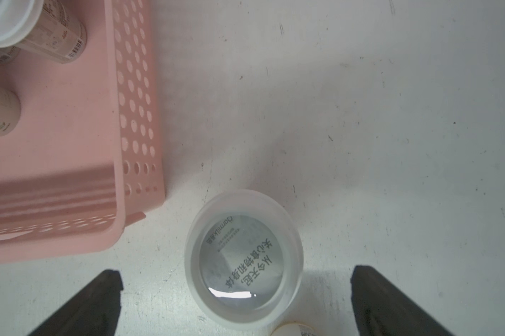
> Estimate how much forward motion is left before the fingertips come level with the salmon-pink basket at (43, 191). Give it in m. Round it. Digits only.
0.13
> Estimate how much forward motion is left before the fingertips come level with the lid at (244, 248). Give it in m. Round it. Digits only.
0.03
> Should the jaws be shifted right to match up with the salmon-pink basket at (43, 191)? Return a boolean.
False
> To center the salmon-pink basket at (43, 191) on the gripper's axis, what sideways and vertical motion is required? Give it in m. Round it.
left: 0.18, down: 0.06
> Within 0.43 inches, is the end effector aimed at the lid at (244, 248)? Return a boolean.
False
